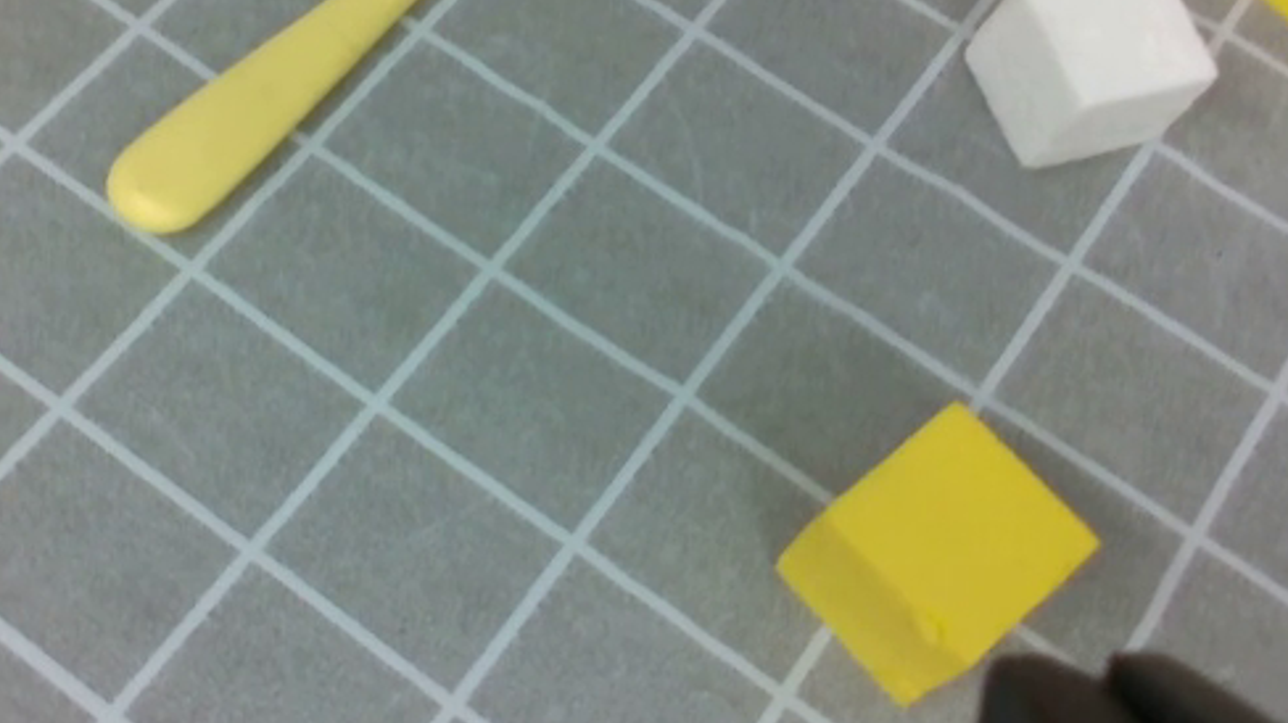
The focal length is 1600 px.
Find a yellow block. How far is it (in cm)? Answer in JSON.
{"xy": [935, 544], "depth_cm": 30.3}
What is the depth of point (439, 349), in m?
0.355
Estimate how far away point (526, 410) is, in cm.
35.1
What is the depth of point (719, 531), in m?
0.342
